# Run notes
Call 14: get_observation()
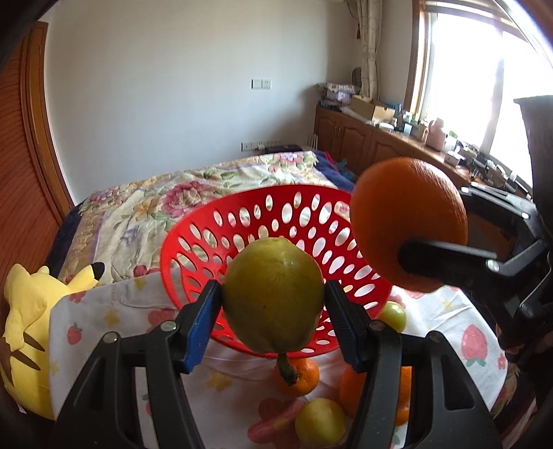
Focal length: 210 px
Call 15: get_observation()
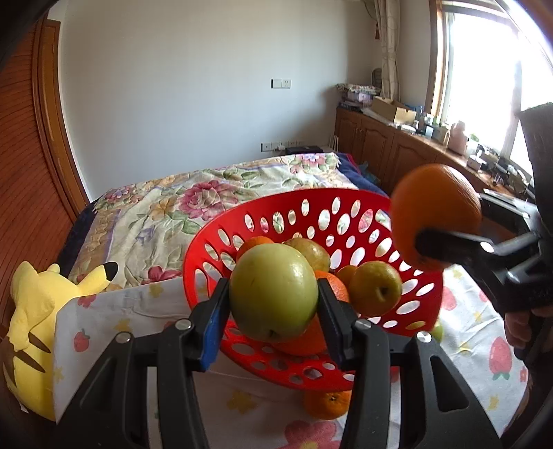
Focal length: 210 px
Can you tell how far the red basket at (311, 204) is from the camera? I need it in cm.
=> 27.6
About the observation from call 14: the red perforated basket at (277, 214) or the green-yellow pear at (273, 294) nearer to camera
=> green-yellow pear
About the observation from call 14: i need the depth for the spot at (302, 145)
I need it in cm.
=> 206.4
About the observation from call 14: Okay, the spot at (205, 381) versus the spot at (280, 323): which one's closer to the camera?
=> spot at (280, 323)
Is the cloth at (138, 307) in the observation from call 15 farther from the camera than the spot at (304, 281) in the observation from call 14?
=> yes
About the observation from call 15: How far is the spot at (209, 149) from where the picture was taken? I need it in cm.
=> 168.4
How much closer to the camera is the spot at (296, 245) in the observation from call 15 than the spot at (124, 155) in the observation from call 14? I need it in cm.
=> 116.4
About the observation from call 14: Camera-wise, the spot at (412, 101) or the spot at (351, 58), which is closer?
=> spot at (412, 101)
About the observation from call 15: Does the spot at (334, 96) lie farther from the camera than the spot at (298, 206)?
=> yes
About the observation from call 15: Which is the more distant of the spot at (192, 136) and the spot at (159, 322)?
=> spot at (192, 136)
